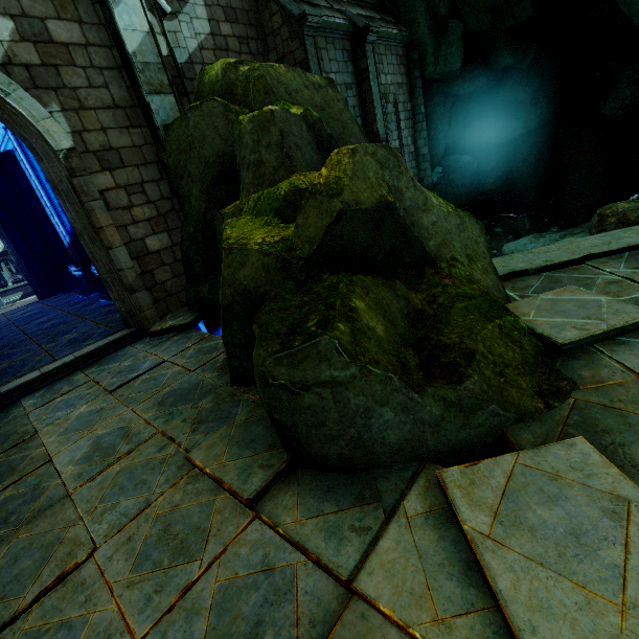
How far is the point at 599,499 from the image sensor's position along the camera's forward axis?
6.07ft

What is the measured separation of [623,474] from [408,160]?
15524mm

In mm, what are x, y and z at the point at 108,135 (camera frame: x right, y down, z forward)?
(-3973, -3464, 6344)

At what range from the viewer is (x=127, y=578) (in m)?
2.32

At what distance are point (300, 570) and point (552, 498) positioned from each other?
1.58 metres

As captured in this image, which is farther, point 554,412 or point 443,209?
point 443,209

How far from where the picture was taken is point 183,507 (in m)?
2.76

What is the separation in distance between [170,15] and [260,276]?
8859mm

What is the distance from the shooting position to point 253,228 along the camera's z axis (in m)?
4.42

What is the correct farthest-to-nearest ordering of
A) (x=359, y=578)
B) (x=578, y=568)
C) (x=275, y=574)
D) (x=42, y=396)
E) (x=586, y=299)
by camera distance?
(x=42, y=396), (x=586, y=299), (x=275, y=574), (x=359, y=578), (x=578, y=568)

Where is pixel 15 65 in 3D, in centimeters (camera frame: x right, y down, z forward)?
(-482, -402, 535)

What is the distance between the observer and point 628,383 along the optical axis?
263 centimetres

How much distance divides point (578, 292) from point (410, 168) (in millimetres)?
13255

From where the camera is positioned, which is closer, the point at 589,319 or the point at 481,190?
the point at 589,319

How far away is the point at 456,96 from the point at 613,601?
19487 mm

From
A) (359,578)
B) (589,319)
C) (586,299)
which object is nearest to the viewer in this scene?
(359,578)

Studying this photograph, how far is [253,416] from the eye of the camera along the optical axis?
355 cm

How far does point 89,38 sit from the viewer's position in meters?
6.00

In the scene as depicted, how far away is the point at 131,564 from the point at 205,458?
0.90 meters

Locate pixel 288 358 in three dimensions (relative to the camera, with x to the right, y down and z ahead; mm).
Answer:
(-240, 296, 2563)

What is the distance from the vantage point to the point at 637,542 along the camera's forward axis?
5.35 ft

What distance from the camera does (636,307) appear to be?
3.26m

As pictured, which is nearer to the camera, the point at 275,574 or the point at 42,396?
the point at 275,574
